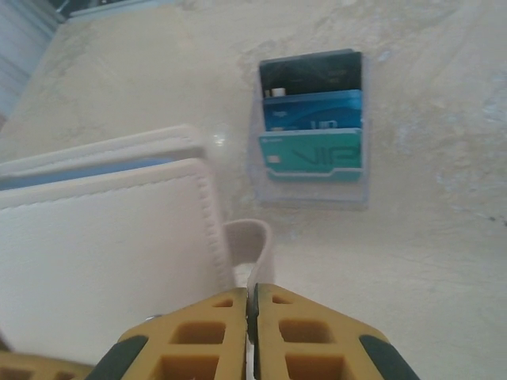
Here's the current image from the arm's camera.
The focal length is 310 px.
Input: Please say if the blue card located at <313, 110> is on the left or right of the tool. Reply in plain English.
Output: Relative to the gripper, the blue card located at <313, 110> is on the right.
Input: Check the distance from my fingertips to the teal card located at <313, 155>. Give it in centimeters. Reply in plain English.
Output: The teal card located at <313, 155> lies roughly 20.2cm from the fingertips.
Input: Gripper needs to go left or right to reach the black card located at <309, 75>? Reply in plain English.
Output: For alignment with the black card located at <309, 75>, the direction of travel is right.
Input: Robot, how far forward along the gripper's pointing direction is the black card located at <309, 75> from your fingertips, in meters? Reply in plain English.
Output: The approach-axis offset between the TCP and the black card located at <309, 75> is 0.226m.
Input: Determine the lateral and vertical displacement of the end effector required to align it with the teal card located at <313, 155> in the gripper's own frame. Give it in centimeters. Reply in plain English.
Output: Aligning the claw with the teal card located at <313, 155> in gripper coordinates takes 5.2cm right and 2.7cm down.
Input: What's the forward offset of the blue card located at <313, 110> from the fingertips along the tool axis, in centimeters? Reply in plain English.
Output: In the gripper's forward direction, the gap from the tips to the blue card located at <313, 110> measures 20.7cm.
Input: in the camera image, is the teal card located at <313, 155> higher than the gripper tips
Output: Yes.
